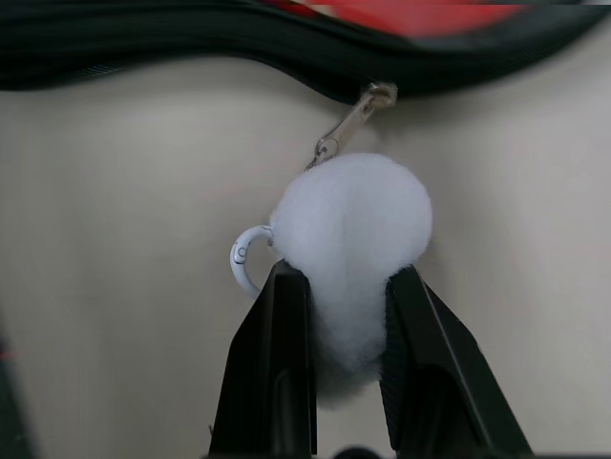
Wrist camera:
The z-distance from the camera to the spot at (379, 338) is 74 mm.
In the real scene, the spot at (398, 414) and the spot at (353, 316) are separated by 19 mm, point to point.
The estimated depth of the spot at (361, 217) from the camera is 75 mm.
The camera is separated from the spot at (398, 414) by 66 mm.
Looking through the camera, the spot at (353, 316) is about 73 mm away.
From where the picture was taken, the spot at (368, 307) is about 73 mm away.
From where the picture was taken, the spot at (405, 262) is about 76 mm away.
